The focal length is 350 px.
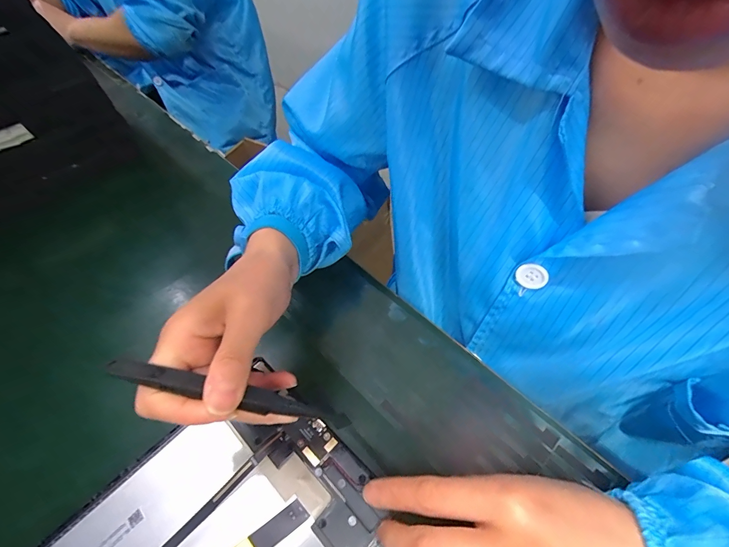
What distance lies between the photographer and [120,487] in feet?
0.76

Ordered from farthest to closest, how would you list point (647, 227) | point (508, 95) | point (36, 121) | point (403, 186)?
point (36, 121) → point (403, 186) → point (508, 95) → point (647, 227)

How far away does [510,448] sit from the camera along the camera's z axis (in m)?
0.25

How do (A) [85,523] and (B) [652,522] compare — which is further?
(A) [85,523]

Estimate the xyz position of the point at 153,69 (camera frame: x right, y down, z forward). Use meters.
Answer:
(-0.497, -0.483, 0.819)

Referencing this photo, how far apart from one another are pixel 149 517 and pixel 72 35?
3.230 ft

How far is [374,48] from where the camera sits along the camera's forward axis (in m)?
0.25

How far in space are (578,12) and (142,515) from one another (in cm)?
36.9

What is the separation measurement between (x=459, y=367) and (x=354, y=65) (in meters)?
0.26

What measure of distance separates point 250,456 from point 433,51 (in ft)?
0.97

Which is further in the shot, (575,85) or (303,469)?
(303,469)

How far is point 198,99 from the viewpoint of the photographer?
2.823 ft

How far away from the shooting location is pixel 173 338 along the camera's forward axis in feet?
0.61

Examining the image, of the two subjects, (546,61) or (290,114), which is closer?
(546,61)

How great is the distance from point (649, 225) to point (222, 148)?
877mm

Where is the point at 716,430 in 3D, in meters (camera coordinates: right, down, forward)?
(0.200, 0.089, 0.197)

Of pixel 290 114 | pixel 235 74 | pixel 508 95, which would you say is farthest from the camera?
pixel 235 74

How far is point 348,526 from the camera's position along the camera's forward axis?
20.8 centimetres

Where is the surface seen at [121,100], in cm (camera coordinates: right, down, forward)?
(-40.1, -28.5, 57.3)

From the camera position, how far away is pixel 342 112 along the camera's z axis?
0.926 ft

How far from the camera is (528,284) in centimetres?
24.0

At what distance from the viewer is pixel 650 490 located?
0.621 ft

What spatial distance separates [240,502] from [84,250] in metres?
0.53
